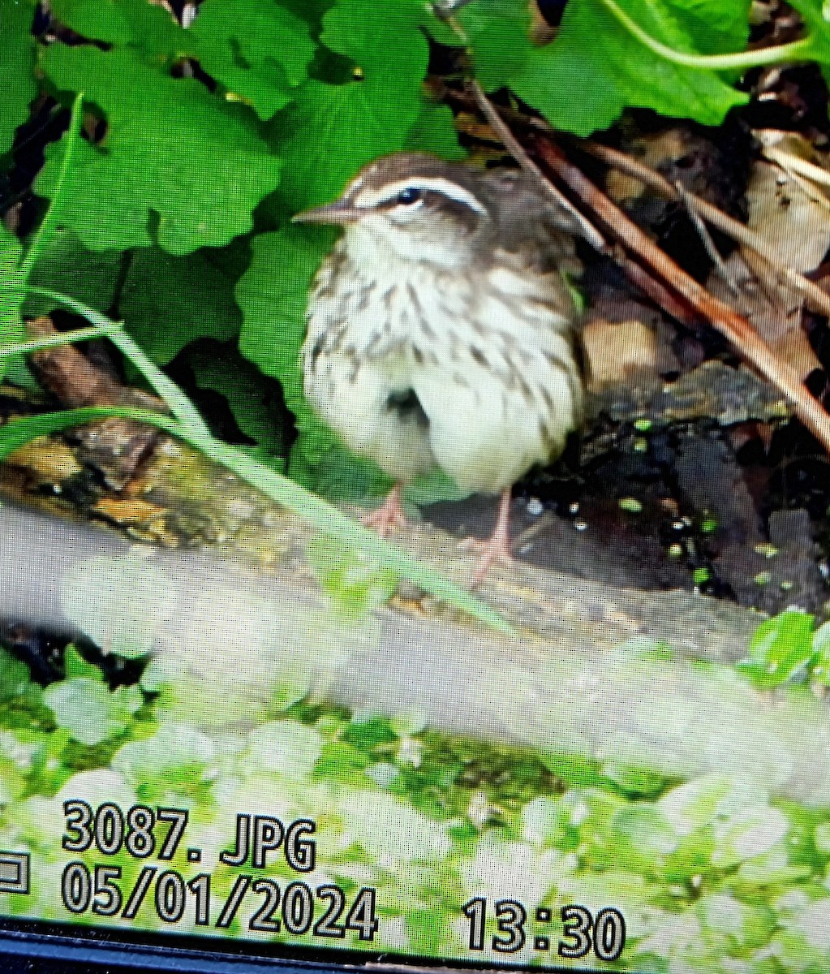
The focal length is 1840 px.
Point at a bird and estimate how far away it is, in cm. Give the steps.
Position in the image: (445, 327)
Opposite edges: (431, 155), (475, 584)
Size in the image = sqrt((475 - 431)^2 + (584 - 155)^2) = 431 px
True size: about 9.1 cm
Distance from the camera = focal length * true size / size in the image = 1840 * 9.1 / 431 = 38.8 cm
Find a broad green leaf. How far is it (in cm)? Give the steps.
Position in the image: (156, 157)
Opposite edges: (43, 65), (249, 225)
Size in the image = sqrt((249 - 43)^2 + (225 - 65)^2) = 261 px
True size: about 5.2 cm
Distance from the camera = focal length * true size / size in the image = 1840 * 5.2 / 261 = 36.7 cm
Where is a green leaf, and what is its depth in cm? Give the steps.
Position in the image: (281, 355)
Opposite edges: (264, 234), (334, 495)
Size in the image = sqrt((334 - 264)^2 + (495 - 234)^2) = 270 px
True size: about 5.6 cm
Distance from the camera = focal length * true size / size in the image = 1840 * 5.6 / 270 = 38.2 cm
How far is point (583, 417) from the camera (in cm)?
37.7
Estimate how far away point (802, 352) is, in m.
0.365
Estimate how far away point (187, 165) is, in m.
0.367
